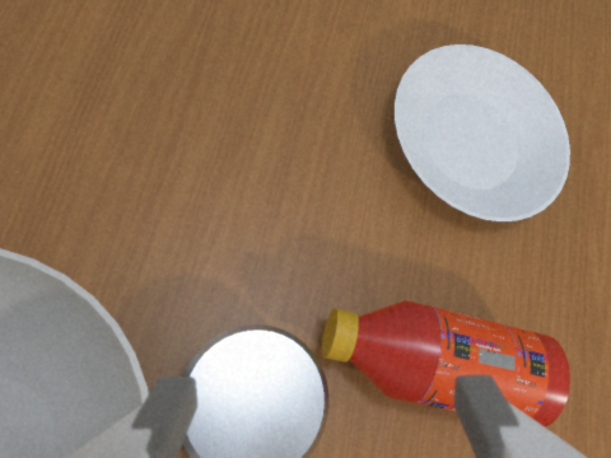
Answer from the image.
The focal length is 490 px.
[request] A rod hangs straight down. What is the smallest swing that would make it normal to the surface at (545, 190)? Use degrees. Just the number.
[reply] 37
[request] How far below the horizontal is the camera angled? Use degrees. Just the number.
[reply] 69
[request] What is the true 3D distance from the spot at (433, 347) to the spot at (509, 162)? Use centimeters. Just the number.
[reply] 19.7
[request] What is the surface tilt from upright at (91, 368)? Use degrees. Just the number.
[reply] 41
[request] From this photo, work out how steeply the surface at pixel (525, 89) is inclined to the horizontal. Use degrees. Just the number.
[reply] 38
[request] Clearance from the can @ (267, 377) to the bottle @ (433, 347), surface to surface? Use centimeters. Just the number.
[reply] 0.4
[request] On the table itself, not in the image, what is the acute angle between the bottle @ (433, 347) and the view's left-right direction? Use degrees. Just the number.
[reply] 12
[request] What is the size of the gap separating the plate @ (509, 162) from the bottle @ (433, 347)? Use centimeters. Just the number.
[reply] 7.5
